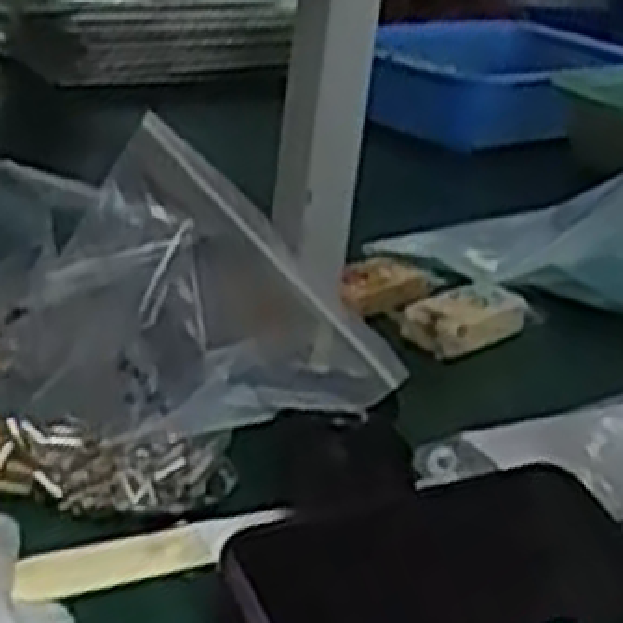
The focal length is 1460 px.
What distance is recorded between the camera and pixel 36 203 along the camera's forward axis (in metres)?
0.705

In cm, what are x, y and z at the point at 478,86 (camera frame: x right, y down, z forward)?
(14.2, -19.1, 123.1)

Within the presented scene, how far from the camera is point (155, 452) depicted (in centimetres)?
62.7

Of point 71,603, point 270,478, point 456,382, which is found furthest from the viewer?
point 456,382

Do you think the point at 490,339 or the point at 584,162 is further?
the point at 584,162

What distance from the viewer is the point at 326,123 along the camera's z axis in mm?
724

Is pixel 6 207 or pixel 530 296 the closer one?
pixel 6 207

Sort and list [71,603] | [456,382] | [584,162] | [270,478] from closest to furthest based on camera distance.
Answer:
[71,603], [270,478], [456,382], [584,162]

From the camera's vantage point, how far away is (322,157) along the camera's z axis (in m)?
0.733

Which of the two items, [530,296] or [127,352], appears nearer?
[127,352]

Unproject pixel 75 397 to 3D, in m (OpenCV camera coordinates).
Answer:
(-0.102, 0.037, 0.645)

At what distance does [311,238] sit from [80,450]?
6.69 inches

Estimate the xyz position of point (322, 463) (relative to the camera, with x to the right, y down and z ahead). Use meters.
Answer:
(0.005, 0.070, 0.678)

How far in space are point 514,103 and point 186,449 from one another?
71.3 centimetres

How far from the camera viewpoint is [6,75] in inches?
57.69

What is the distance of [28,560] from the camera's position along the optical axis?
582 millimetres

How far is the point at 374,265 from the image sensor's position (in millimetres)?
901

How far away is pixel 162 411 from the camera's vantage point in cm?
63.6

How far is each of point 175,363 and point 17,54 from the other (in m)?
0.868

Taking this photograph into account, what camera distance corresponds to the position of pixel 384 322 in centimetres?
85.7

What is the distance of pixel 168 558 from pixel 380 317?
0.977ft

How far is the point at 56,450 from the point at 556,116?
2.508 ft

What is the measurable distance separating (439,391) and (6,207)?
0.273 meters
